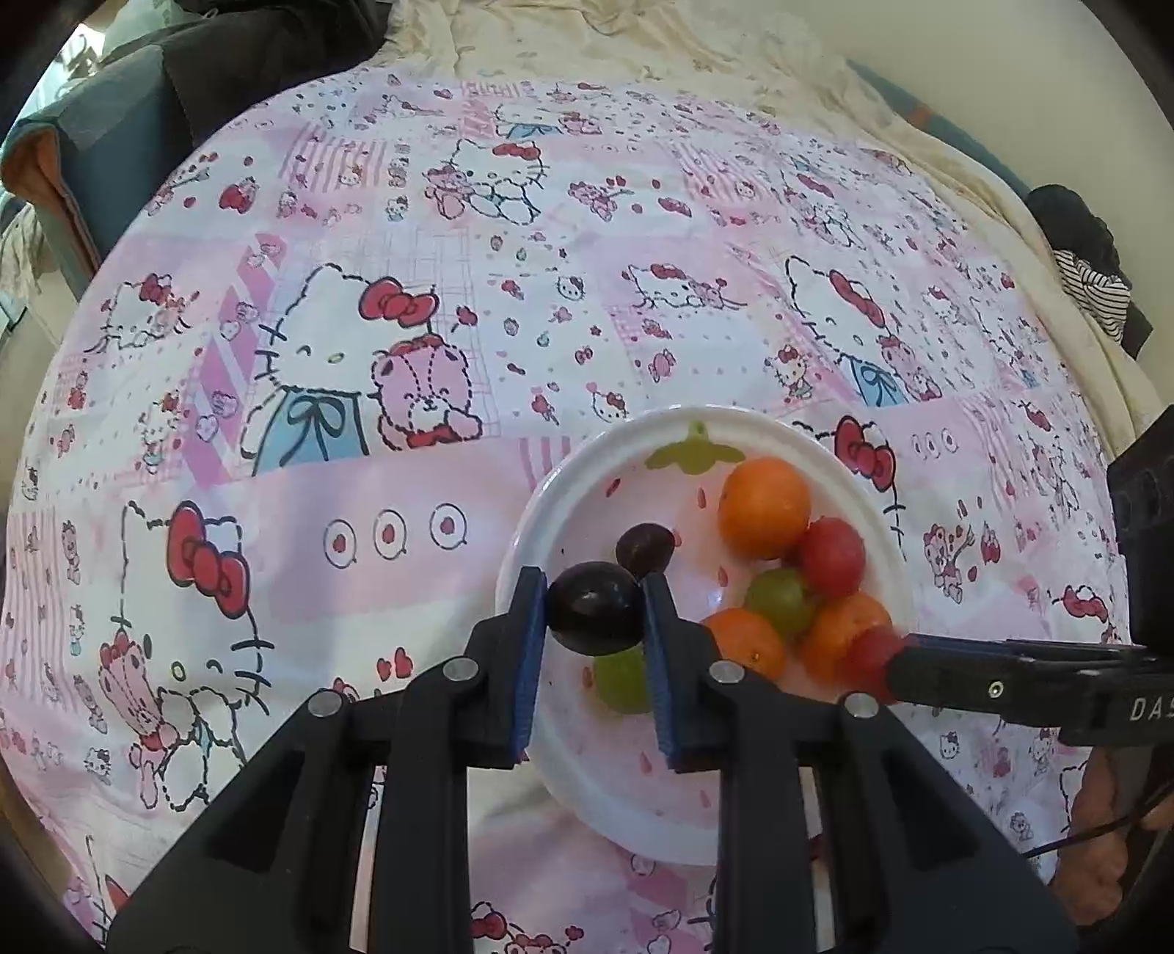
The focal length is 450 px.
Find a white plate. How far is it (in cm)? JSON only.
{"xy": [596, 759], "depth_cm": 14.1}
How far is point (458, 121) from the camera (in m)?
0.333
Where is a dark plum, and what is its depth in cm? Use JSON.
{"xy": [593, 601], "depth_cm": 11.0}
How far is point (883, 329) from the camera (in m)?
0.285
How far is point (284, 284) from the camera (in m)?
0.191
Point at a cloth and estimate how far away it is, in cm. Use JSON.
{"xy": [320, 379], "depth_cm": 17.1}
